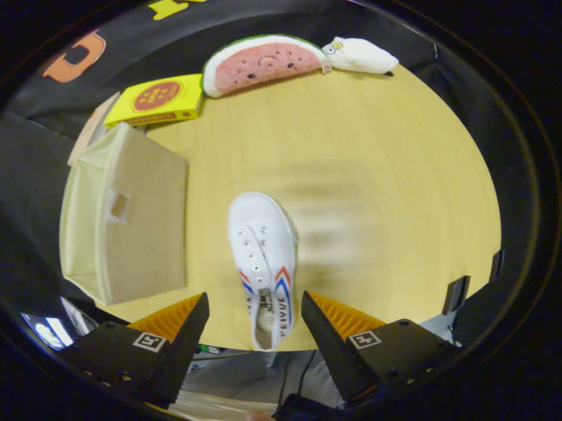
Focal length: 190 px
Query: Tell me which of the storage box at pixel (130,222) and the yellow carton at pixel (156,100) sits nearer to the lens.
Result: The storage box
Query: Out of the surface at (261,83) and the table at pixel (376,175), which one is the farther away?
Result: The surface at (261,83)
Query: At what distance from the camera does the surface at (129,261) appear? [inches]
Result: 6.3 in
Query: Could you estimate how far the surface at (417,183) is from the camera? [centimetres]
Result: 24.6 cm
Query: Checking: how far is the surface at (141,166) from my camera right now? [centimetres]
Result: 19.2 cm
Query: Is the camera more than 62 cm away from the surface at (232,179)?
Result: No
